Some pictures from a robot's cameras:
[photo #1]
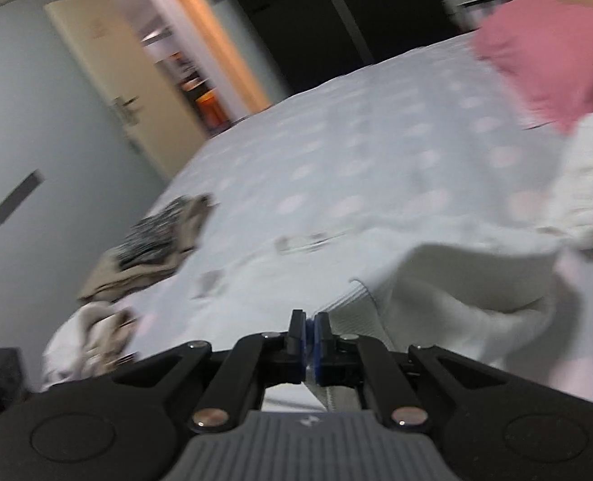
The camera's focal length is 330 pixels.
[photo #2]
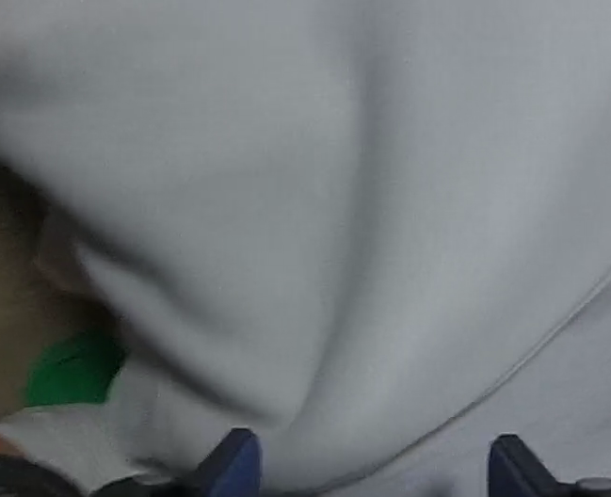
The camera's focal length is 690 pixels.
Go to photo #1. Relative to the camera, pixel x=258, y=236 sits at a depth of 793mm.
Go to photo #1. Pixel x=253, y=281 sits 657mm from the camera.
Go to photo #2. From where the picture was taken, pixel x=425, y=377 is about 197mm away.
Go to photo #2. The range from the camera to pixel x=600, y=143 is 209mm.
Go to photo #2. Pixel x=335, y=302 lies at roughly 207mm from the camera.
